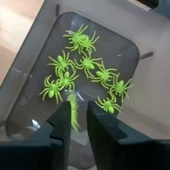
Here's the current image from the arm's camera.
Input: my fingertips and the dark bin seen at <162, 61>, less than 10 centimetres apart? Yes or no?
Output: no
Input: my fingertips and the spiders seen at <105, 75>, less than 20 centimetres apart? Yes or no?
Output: yes
